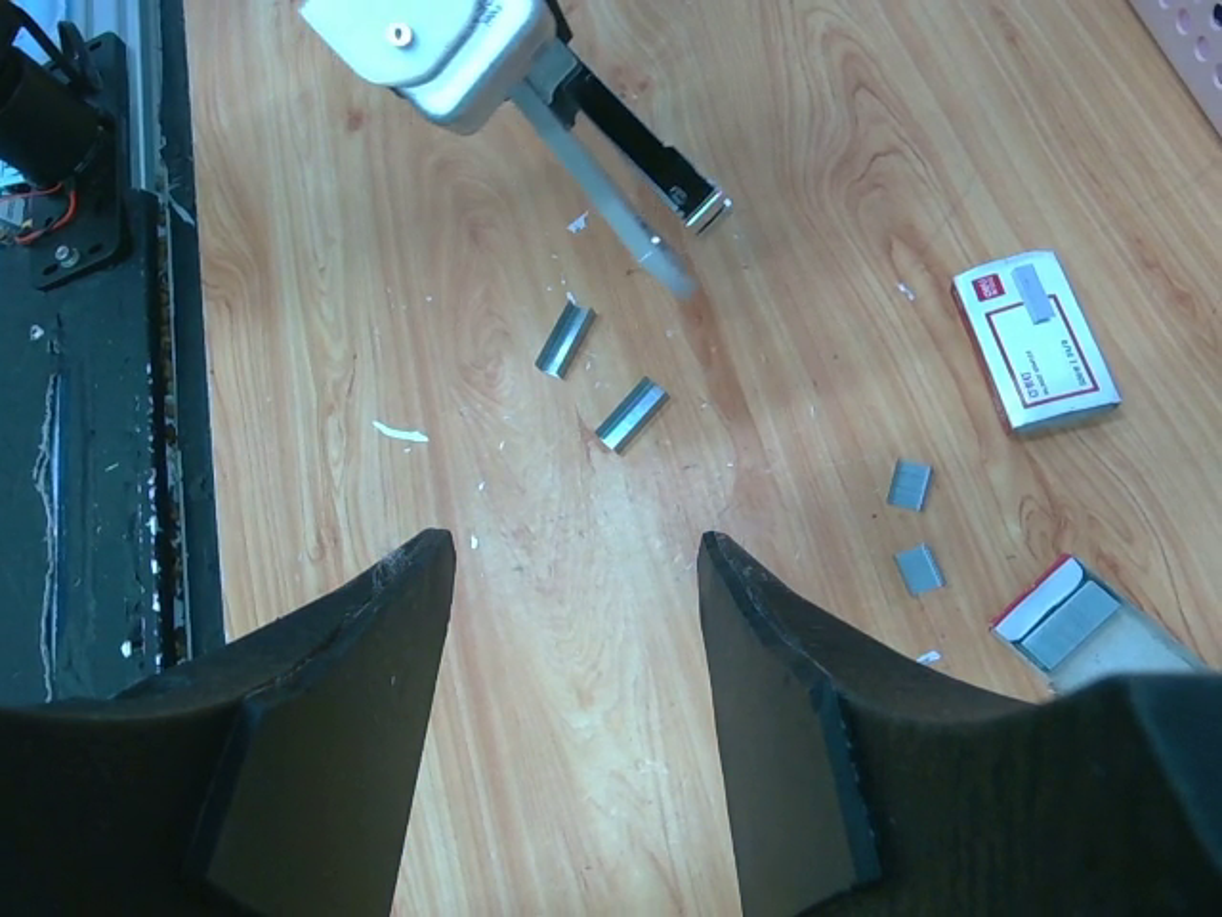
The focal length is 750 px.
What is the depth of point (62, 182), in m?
0.48
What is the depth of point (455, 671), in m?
0.32
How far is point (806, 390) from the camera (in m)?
0.32
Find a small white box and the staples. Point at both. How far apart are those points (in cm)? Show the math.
Small white box: at (1037, 341), depth: about 28.2 cm
Staples: at (632, 413), depth: about 33.1 cm
Gap in the image plane: about 15.5 cm
Depth gap = 33.1 - 28.2 = 4.9 cm
Straight-line distance = sqrt(gap in the image plane^2 + depth gap^2) = sqrt(15.5^2 + 4.9^2) = 16.3 cm
